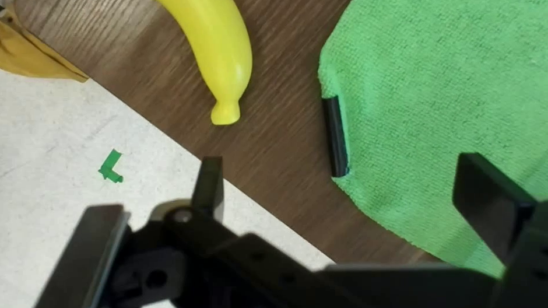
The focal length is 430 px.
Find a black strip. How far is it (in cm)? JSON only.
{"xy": [336, 138], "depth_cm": 24.8}
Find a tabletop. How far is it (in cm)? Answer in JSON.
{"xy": [287, 88], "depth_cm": 24.6}
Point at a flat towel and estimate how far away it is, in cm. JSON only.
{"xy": [484, 46], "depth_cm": 22.9}
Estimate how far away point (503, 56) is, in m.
0.229
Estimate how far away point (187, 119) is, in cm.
25.1
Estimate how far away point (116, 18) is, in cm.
23.3
